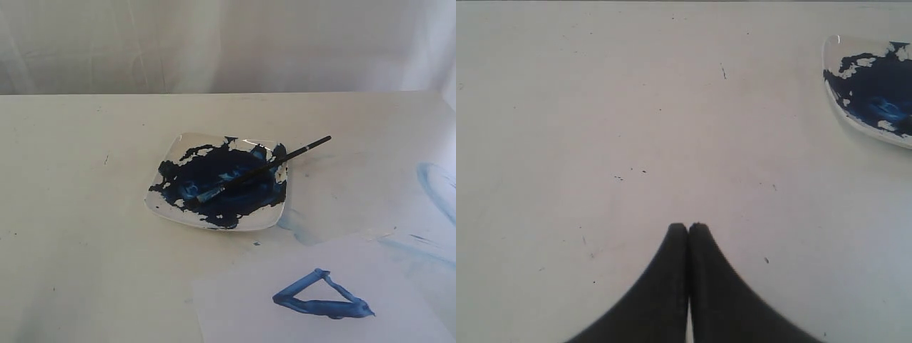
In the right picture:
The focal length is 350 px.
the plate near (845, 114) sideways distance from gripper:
177 mm to the right.
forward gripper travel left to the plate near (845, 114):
281 mm.
